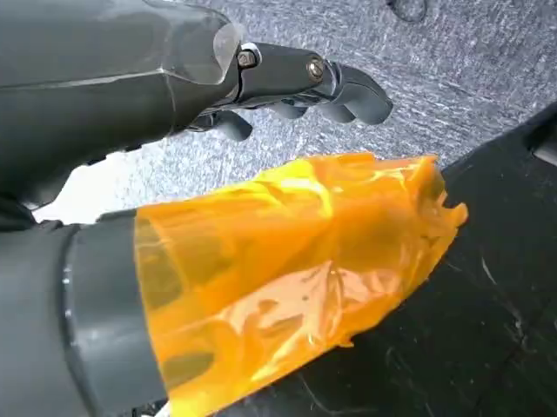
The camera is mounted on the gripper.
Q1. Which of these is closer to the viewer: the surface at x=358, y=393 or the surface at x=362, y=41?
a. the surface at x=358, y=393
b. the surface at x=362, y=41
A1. a

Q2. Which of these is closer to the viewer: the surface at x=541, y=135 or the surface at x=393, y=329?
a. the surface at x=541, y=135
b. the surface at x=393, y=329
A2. b

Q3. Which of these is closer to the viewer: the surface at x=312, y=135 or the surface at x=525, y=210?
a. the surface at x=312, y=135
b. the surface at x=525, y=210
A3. b

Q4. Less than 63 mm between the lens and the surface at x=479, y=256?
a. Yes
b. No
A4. b

